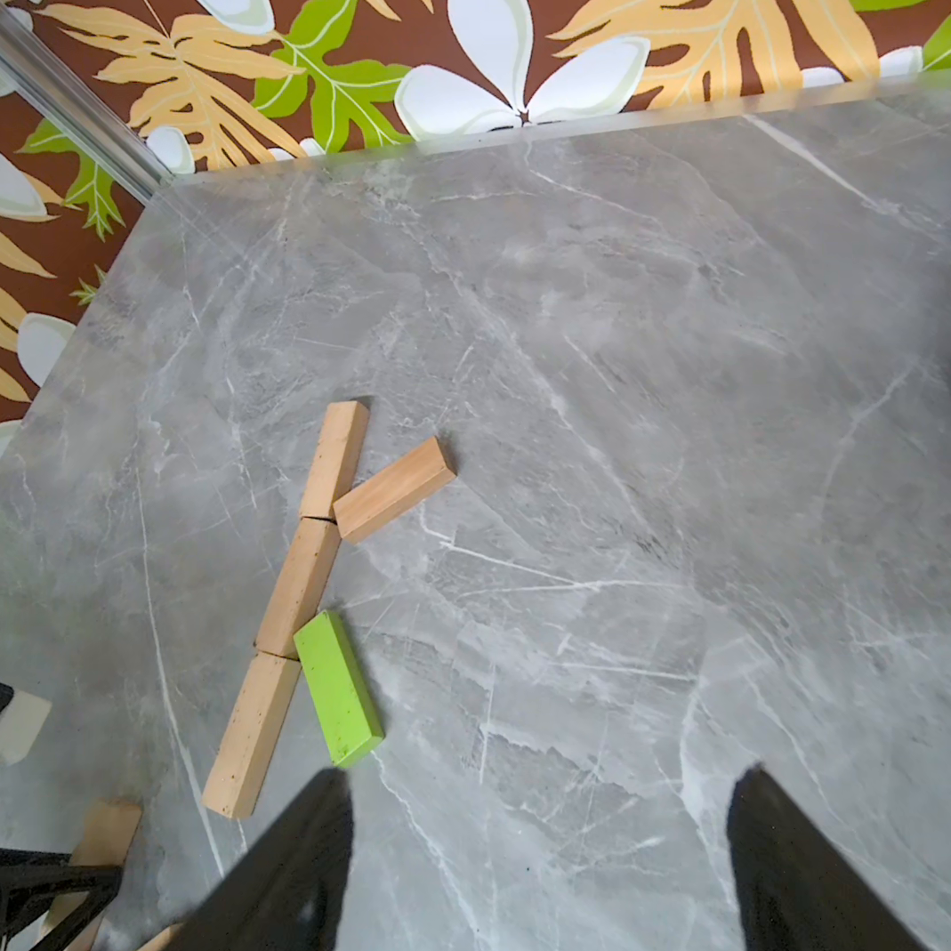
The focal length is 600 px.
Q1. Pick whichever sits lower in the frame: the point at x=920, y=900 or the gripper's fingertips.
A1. the point at x=920, y=900

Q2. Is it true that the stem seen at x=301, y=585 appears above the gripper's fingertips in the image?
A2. yes

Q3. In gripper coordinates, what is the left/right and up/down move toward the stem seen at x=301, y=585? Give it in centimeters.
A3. 13.9 cm to the left / 13.0 cm down

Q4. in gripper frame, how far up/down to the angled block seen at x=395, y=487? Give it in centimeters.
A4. 8.4 cm down

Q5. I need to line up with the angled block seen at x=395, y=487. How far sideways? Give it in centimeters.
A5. 8.5 cm to the left

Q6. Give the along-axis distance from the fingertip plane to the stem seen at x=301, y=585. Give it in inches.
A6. 8.6 in

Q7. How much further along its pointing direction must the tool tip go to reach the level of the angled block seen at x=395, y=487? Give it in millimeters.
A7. 248 mm

